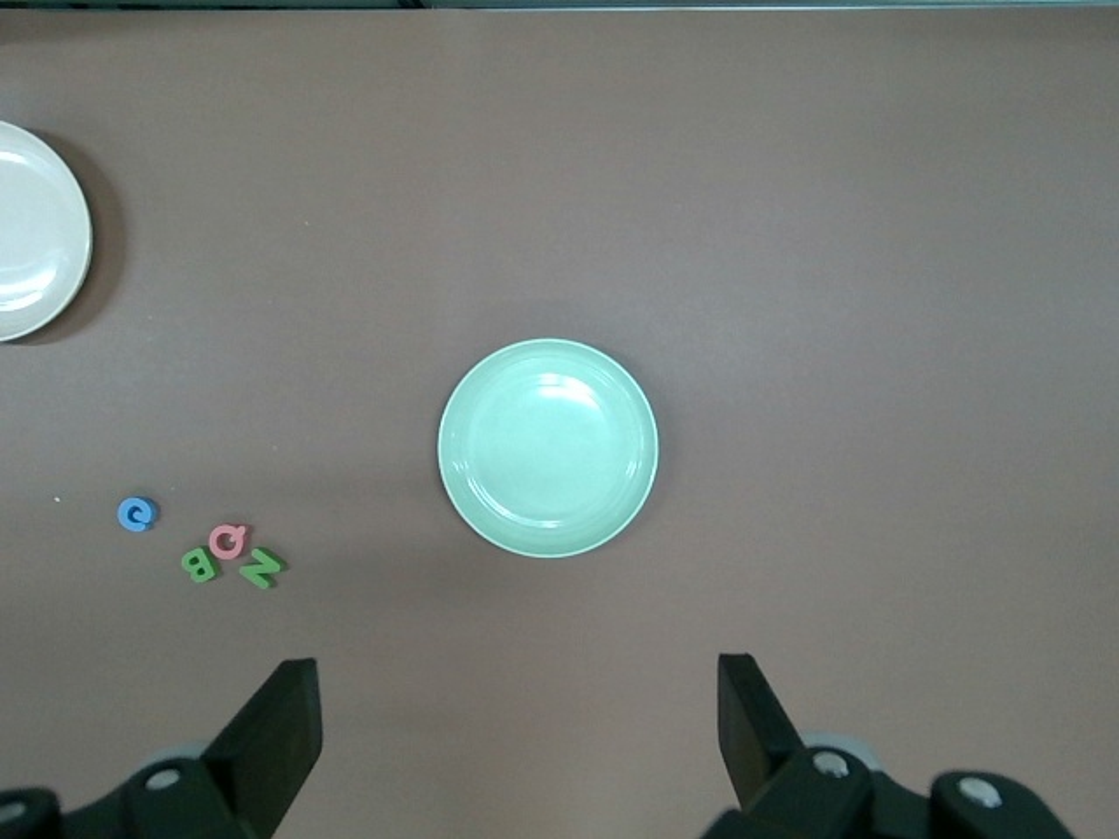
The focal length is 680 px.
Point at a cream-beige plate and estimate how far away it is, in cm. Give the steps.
Pixel: (30, 226)
Edges: (47, 145), (47, 324)
Apparent span = 324 − 145 = 179 px
Actual span ≈ 16.0 cm
Depth = focal length × actual span / apparent span = 680 × 16.0 / 179 = 60.8 cm
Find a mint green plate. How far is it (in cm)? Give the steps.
Pixel: (546, 446)
Edges: (437, 449), (658, 449)
Apparent span = 658 − 437 = 221 px
Actual span ≈ 20.0 cm
Depth = focal length × actual span / apparent span = 680 × 20.0 / 221 = 61.5 cm
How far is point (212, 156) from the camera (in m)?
0.622
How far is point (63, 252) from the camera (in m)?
0.612
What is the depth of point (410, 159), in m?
0.623
